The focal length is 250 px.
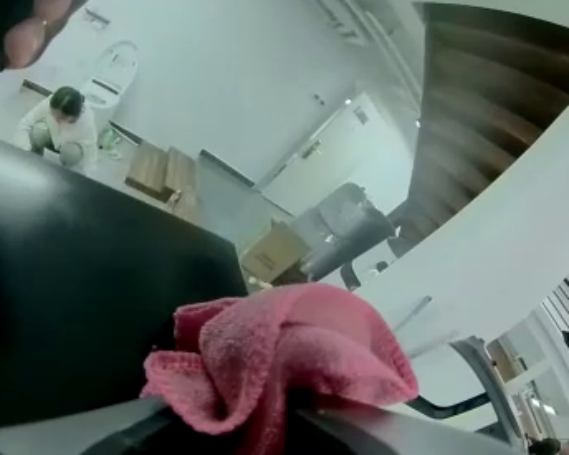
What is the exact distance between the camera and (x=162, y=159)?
8.588 feet

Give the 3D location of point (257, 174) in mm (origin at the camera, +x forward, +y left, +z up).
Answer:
(3522, 374, 753)

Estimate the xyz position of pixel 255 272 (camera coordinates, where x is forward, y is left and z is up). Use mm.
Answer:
(2049, 238, -371)

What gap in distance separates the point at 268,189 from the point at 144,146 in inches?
70.91

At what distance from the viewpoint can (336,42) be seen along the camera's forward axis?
2.676 meters

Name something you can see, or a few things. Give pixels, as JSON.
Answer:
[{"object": "bunched pink cloth", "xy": [278, 359]}]

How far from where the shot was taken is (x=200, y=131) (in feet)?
9.488

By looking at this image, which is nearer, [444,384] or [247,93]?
[444,384]

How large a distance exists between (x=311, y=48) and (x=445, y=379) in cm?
322.4

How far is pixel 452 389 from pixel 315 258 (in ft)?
5.011

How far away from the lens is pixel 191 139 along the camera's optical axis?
9.556ft

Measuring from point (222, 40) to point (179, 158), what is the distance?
139.6cm

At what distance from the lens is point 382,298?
89.3 centimetres

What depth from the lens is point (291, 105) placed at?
9.969 ft

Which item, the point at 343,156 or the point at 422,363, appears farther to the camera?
the point at 343,156

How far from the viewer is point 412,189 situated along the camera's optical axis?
2.650 metres

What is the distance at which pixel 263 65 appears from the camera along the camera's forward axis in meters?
2.647
